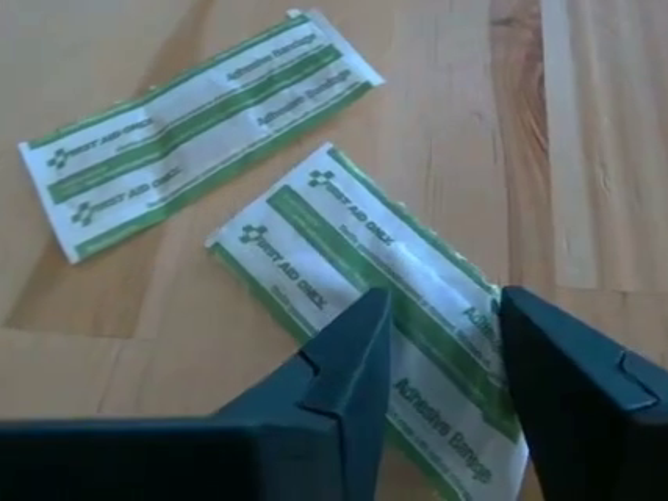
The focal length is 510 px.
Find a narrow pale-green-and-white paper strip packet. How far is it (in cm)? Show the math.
Pixel: (124, 166)
Edges: (44, 205), (356, 52)
Apparent size = sqrt((356 - 44)**2 + (205 - 52)**2) = 347 px
Physical size ~ 6.6 cm
Depth = focal length * physical size / apparent size = 510 * 6.6 / 347 = 9.7 cm
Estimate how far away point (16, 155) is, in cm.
9.6
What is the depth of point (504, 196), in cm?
9.2
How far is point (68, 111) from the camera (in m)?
0.100
